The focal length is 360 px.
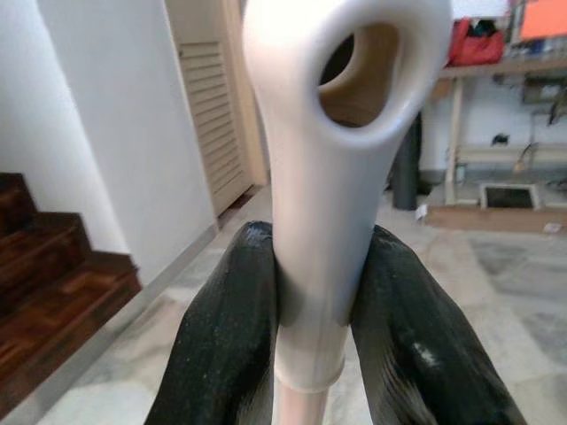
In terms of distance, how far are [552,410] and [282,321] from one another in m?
1.08

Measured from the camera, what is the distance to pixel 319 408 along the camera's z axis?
0.419ft

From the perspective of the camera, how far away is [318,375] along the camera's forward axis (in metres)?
0.11

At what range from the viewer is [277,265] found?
79mm

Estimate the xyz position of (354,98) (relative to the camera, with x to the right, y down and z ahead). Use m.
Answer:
(0.012, -0.021, 0.067)

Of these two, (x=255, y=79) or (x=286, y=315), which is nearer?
(x=255, y=79)

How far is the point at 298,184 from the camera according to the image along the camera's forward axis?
0.06 metres

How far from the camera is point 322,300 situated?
7.9 cm

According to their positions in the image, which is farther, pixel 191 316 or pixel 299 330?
pixel 299 330

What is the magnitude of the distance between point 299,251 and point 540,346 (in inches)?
46.57

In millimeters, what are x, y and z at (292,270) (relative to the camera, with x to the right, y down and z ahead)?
(1, 12, 76)

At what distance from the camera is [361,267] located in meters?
0.08

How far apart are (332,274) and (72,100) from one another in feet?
3.77

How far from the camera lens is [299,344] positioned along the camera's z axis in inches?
3.67

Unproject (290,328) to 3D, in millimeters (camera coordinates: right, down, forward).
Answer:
(0, 29, 89)

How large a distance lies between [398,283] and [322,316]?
22mm

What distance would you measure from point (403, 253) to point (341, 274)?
0.01 metres

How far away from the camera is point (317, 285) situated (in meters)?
0.08

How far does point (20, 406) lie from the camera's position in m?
0.89
